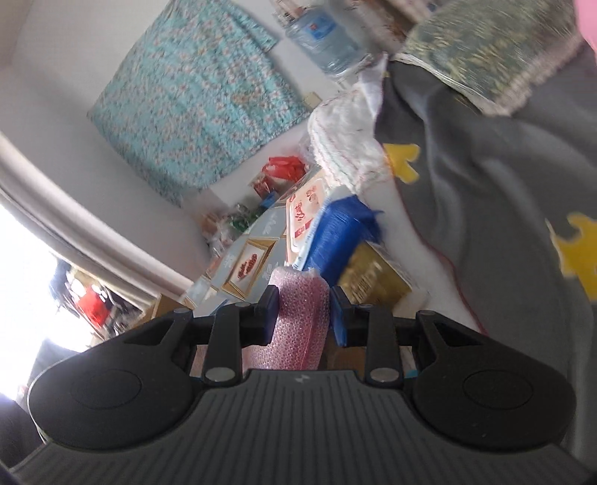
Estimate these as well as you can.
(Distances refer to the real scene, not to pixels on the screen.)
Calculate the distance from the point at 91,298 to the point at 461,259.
About 110.4 inches

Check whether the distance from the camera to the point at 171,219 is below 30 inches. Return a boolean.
False

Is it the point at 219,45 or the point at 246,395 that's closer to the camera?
The point at 246,395

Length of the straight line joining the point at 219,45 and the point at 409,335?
About 71.0 inches

